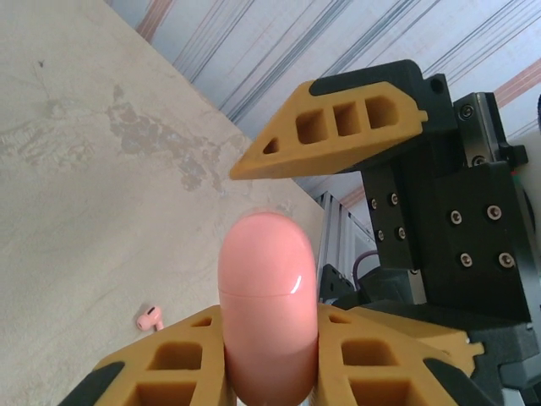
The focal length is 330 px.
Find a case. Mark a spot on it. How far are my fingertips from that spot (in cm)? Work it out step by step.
Where the fingertips would meet: pixel (269, 321), depth ≈ 9.4 cm
Case: pixel (269, 288), depth ≈ 6.2 cm
Ahead = object depth - fingertip depth = 6.2 - 9.4 = -3.2 cm
Right of the fingertips ≈ 0.0 cm
Down from the fingertips ≈ -1.8 cm
Straight-line distance = √(ahead² + right² + down²) = √((-3.2)² + 0.0² + (-1.8)²) = 3.7 cm
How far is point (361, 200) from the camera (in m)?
0.717
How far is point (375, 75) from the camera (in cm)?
11.2
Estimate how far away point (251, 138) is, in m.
0.682
